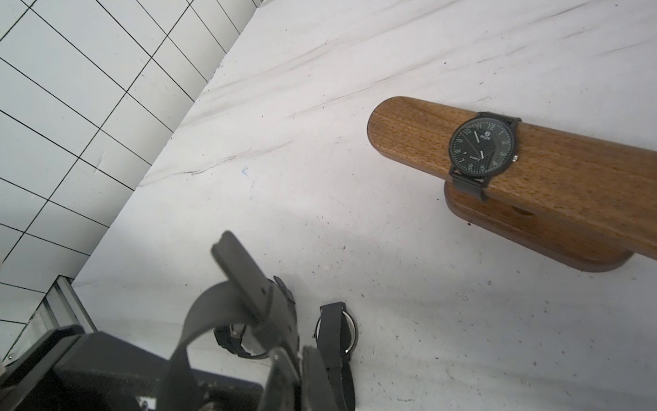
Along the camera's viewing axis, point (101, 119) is 0.510 m out.
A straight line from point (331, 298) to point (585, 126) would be 0.266 m long.
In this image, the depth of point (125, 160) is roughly 0.558 m.
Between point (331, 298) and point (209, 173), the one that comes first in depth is point (331, 298).
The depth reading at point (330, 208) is 0.360 m.
